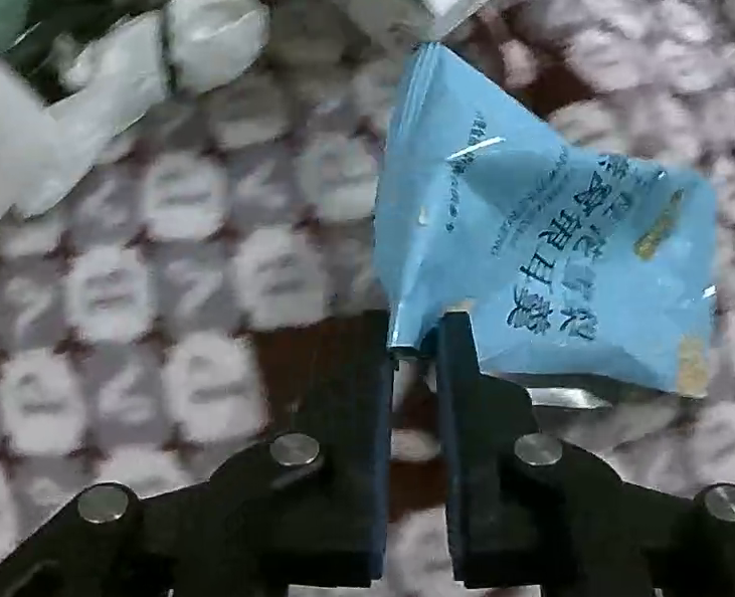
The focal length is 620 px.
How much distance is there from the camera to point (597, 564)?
0.204 feet

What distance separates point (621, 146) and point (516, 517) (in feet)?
0.503

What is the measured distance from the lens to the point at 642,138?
192 millimetres

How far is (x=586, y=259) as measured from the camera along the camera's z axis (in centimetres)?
15.5

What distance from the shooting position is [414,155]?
136 mm

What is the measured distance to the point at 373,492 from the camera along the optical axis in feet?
0.260

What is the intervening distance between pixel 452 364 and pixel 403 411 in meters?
0.063

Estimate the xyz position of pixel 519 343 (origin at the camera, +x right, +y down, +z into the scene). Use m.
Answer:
(0.035, 0.011, 0.140)

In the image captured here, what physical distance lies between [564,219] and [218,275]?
94 millimetres

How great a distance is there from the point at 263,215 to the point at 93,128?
0.055 metres

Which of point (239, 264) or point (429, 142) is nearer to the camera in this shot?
point (429, 142)

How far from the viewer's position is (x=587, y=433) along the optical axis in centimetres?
16.8

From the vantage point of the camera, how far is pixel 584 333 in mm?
147

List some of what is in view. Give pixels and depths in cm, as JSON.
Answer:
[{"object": "blue wrapper", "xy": [536, 250], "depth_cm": 14.9}]

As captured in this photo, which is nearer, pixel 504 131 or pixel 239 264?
pixel 504 131

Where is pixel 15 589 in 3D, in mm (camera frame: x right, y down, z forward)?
(-42, 37, 60)

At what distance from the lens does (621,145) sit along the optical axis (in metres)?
0.190
